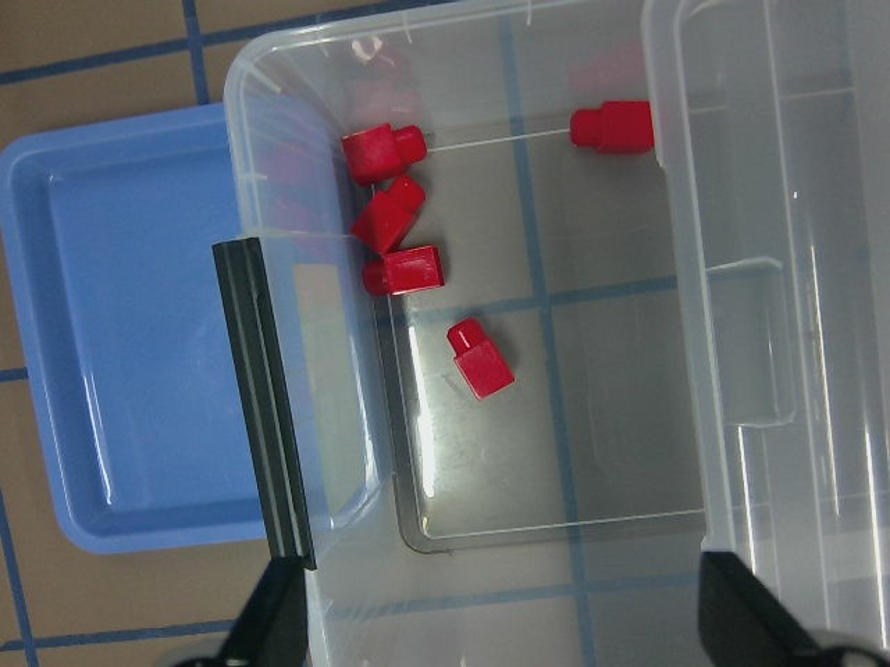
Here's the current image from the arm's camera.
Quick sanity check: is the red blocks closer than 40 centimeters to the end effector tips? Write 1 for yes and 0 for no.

1

